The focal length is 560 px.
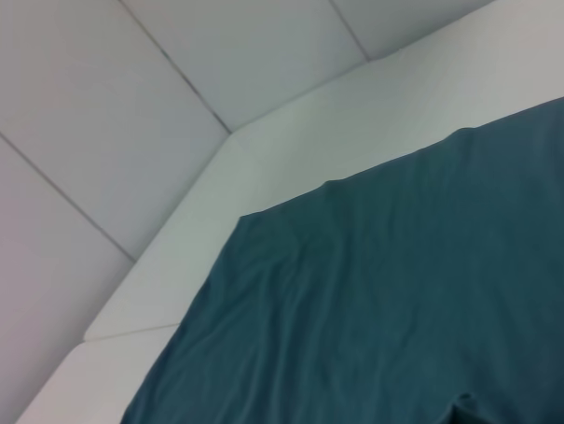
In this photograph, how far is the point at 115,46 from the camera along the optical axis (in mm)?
1100

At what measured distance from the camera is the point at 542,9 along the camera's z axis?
2.429 ft

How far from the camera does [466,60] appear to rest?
771mm

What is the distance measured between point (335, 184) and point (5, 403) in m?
0.623

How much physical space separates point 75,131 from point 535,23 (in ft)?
2.483

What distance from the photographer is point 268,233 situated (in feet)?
2.452

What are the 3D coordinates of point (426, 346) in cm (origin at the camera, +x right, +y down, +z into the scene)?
(10.8, 10.1, 42.4)

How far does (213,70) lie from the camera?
116.2 centimetres

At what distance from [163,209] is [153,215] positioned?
0.087ft

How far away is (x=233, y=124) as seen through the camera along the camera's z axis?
1246 mm

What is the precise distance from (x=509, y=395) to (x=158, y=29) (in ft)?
3.296

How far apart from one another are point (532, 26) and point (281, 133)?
1.522 ft

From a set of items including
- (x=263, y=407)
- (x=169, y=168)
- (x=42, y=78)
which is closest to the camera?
(x=263, y=407)

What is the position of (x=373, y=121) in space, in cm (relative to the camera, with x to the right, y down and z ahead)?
(13.2, -13.0, 81.7)

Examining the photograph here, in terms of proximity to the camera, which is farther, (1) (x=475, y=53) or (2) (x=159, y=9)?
(2) (x=159, y=9)

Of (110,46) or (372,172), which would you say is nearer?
(372,172)

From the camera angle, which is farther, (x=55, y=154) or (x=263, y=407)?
(x=55, y=154)

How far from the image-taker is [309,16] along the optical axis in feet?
3.301

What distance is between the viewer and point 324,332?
517 millimetres

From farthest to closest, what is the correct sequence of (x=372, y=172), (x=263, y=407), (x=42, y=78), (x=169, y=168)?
(x=169, y=168)
(x=42, y=78)
(x=372, y=172)
(x=263, y=407)

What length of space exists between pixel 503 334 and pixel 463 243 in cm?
11.3

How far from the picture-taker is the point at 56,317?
0.957m

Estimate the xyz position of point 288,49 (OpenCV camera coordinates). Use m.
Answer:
(0.012, -0.306, 1.066)
